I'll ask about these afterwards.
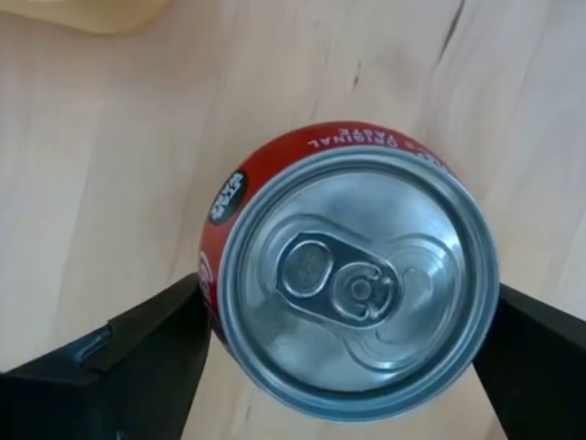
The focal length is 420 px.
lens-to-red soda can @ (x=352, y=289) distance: 86mm
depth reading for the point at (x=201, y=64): 182mm
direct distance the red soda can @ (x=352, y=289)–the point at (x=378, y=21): 147mm
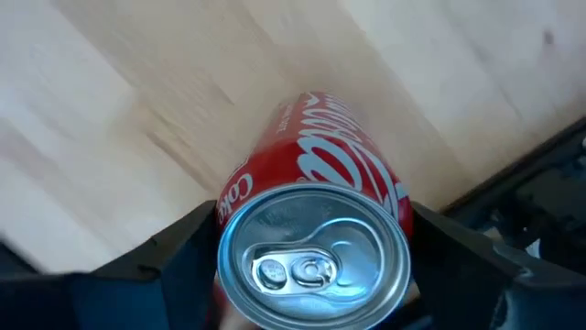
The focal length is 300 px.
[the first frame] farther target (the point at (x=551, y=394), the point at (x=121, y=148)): the point at (x=121, y=148)
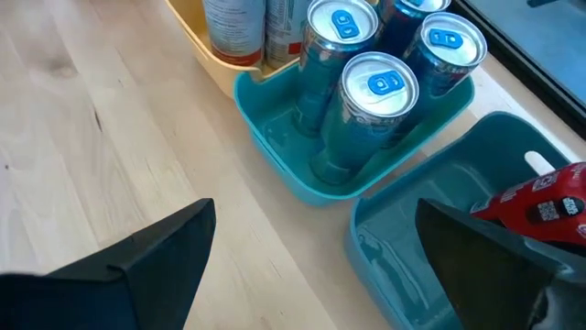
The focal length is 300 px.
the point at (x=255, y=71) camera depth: 261mm
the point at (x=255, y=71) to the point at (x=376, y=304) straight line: 233mm
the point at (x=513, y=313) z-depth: 68mm
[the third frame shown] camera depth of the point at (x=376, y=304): 264mm
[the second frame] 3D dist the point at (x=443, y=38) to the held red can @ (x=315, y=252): 172mm
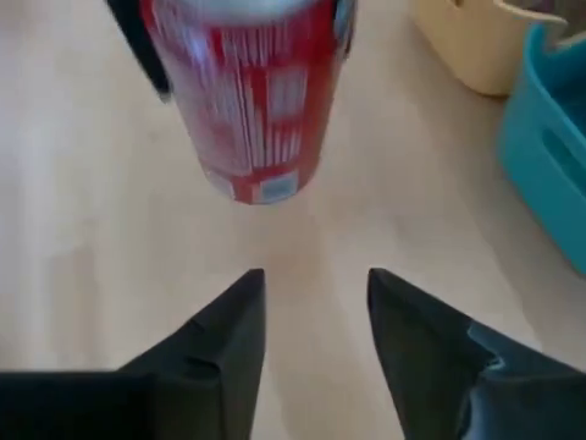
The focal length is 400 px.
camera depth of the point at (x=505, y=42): 223mm
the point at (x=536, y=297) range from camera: 216mm
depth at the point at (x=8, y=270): 260mm
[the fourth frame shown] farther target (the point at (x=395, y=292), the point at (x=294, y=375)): the point at (x=294, y=375)
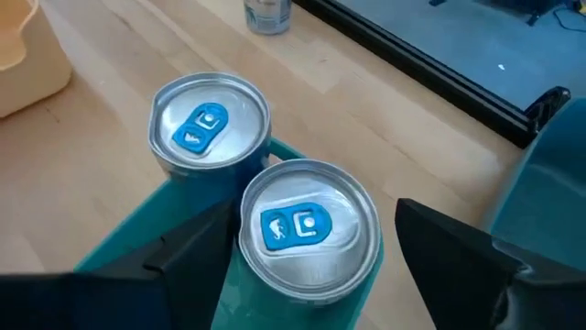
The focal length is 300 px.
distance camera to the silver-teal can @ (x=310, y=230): 106mm
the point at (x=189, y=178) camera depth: 121mm
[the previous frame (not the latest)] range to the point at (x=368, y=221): 242mm
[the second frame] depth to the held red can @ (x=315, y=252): 78mm
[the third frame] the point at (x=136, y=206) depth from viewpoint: 279mm
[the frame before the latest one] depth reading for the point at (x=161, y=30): 91mm
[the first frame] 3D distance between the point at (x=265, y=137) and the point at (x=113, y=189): 73mm
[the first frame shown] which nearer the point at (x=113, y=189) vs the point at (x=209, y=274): the point at (x=209, y=274)
